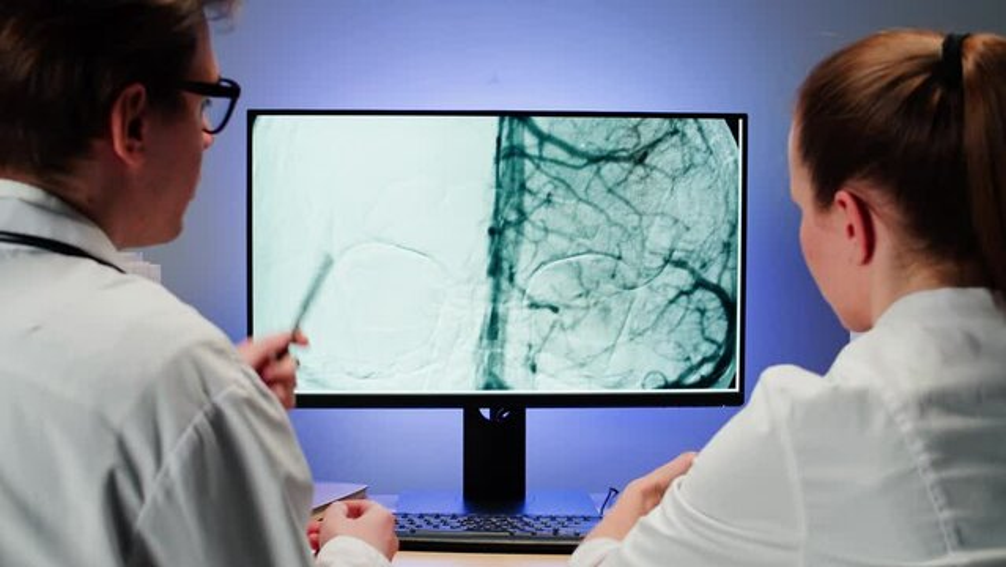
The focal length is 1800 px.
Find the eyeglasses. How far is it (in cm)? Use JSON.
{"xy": [211, 106], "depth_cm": 152.8}
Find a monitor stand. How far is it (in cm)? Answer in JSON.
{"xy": [496, 474], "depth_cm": 181.7}
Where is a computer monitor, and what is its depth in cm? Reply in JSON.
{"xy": [503, 262], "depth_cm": 177.8}
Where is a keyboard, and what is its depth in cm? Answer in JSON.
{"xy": [491, 533], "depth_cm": 164.8}
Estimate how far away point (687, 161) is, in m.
1.790
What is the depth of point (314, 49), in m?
1.922
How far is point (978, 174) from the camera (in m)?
1.301
